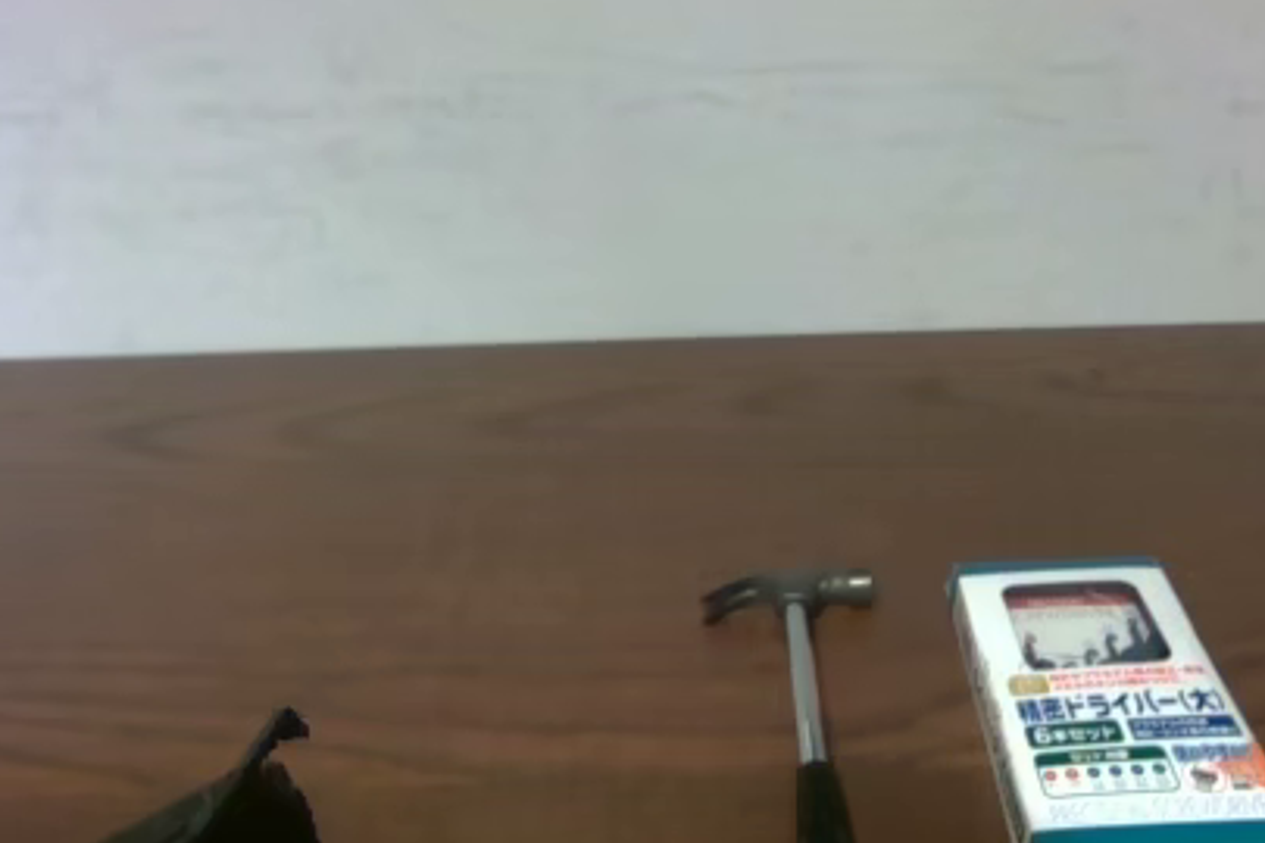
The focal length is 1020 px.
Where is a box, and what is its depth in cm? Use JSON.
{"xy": [1141, 788], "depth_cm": 28.5}
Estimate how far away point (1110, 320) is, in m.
0.621
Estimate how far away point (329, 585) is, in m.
0.411
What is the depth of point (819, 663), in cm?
36.6
